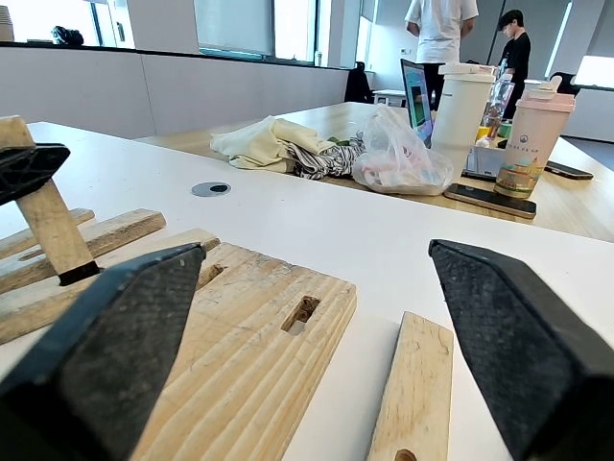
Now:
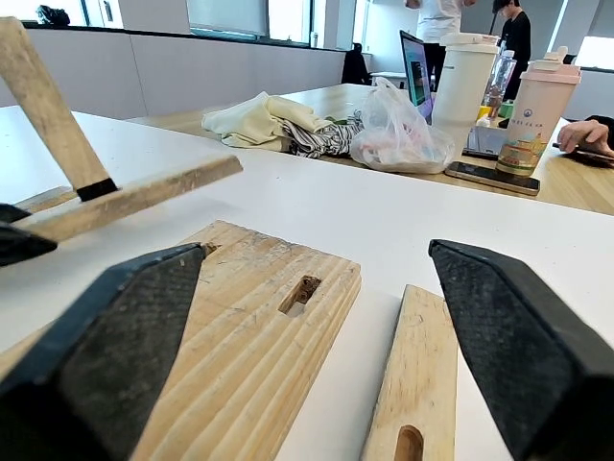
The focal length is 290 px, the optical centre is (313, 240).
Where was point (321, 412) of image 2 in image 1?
[323, 435]
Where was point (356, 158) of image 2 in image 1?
[358, 180]
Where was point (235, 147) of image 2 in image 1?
[242, 168]
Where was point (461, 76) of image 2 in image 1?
[459, 103]
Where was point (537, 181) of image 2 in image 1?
[534, 205]
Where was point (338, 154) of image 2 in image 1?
[340, 175]
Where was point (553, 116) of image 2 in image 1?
[548, 142]
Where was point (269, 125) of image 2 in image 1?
[274, 148]
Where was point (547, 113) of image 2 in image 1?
[542, 139]
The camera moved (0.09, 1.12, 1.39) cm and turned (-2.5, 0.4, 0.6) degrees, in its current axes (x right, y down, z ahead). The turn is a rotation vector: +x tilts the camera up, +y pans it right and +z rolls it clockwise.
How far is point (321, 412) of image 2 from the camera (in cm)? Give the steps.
Match in image 1: (323, 435)
Lens distortion: small
Without the rotation = (323, 435) rotated by (2.5, -0.4, -0.6) degrees = (323, 417)
Shift in y = 417 - 412 = 5 px, too small to triangulate
Depth: about 14.8 cm
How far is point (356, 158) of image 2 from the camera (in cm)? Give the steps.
Match in image 1: (358, 180)
Lens distortion: small
Without the rotation = (358, 180) rotated by (2.5, -0.4, -0.6) degrees = (356, 166)
Shift in y = 166 - 158 = 8 px, too small to triangulate
Depth: about 54.1 cm
